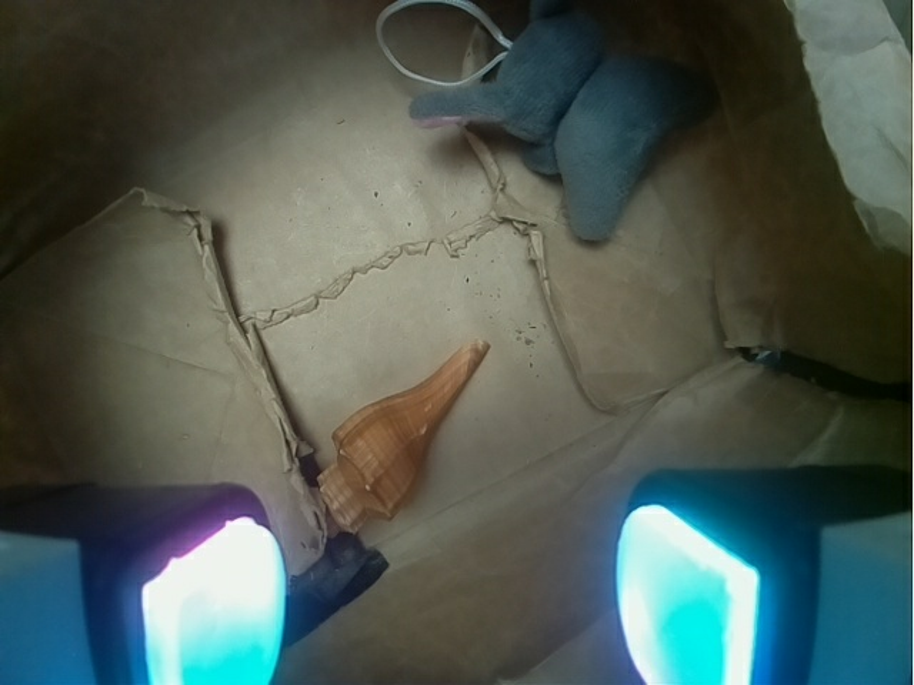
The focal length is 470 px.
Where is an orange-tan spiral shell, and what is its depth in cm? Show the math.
Location: (397, 438)
Endpoints: (363, 408), (431, 445)
Apparent span = √((431 - 363)² + (445 - 408)²) = 77 px
Actual span ≈ 2.8 cm
Distance from the camera = focal length · actual span / apparent span = 470 · 2.8 / 77 = 17.1 cm
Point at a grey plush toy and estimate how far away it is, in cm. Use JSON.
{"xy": [586, 102], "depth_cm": 13.7}
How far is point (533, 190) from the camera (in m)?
0.176
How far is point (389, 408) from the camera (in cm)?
16.8
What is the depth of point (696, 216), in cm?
17.3
